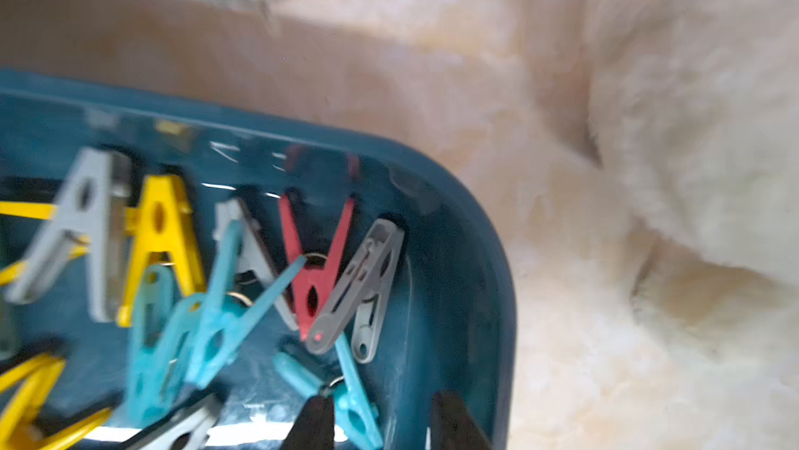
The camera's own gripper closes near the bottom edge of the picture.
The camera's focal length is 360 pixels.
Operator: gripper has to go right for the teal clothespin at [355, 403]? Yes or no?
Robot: No.
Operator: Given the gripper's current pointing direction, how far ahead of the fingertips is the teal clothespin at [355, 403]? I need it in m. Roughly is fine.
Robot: 0.04
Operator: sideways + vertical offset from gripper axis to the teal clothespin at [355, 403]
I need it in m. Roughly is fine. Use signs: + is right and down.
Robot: [-0.01, 0.05]
